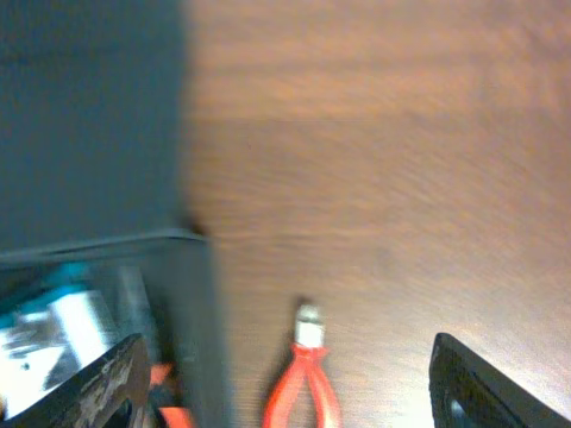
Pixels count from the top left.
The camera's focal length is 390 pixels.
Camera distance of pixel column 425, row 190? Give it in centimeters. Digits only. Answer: 29.6
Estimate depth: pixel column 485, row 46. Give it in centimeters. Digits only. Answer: 30.4
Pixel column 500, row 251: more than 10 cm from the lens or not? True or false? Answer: true
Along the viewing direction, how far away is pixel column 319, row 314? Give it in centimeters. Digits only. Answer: 29.1
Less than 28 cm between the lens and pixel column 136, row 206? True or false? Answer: true
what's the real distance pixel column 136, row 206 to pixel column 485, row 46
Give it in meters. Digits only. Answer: 0.290
